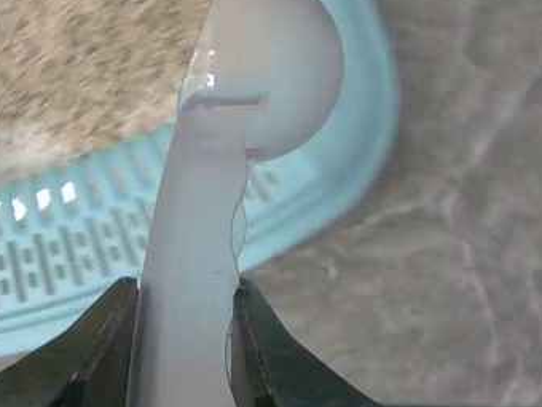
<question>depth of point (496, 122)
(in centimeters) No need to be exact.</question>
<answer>Somewhere near 44 cm.</answer>
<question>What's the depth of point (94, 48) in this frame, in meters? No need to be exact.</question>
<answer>Its depth is about 0.40 m.</answer>
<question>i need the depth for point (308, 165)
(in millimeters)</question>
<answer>The depth is 314 mm.</answer>
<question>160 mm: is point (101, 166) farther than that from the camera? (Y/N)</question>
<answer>Y</answer>
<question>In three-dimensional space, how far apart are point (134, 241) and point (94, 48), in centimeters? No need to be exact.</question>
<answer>About 16 cm.</answer>
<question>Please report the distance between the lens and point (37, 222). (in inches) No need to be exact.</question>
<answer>It's 12 in away.</answer>
